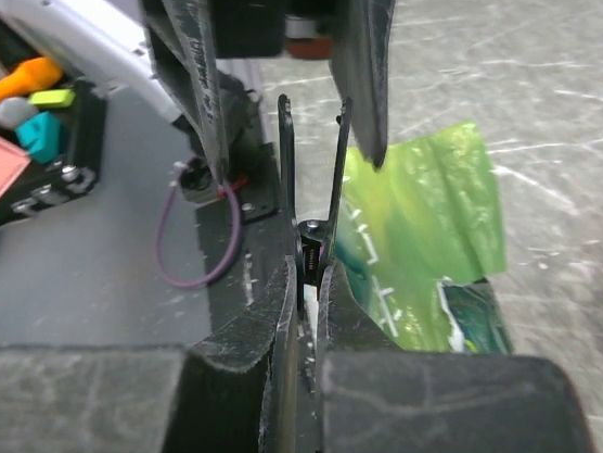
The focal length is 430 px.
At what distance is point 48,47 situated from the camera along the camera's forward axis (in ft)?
2.265

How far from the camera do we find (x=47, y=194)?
0.651 metres

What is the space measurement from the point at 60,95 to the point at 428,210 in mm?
636

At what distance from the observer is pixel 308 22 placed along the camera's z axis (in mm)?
190

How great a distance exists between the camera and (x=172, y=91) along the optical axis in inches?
6.97

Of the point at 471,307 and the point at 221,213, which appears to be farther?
the point at 221,213

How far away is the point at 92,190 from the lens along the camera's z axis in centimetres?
68.2

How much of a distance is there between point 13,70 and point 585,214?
2.860 ft

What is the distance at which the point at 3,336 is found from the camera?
2.030 feet

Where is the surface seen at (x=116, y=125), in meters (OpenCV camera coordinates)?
(-0.311, -0.170, 0.731)

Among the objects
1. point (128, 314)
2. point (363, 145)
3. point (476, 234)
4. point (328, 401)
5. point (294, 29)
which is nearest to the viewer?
point (328, 401)

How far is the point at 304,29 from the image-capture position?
191 millimetres

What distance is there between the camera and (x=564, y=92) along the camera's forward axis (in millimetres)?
495

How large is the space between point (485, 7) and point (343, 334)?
0.663 m

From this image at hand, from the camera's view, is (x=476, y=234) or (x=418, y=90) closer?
(x=476, y=234)

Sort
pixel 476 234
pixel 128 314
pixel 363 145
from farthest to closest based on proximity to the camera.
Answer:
pixel 128 314 → pixel 476 234 → pixel 363 145

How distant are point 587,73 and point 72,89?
0.751m

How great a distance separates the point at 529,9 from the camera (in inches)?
22.24

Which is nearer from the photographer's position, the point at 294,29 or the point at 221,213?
the point at 294,29

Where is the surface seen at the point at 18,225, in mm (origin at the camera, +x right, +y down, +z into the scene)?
(-451, -2, 704)

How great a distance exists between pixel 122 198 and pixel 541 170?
0.575m

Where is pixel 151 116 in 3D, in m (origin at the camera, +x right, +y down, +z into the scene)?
(-0.247, -0.181, 0.714)

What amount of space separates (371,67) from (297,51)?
61 mm
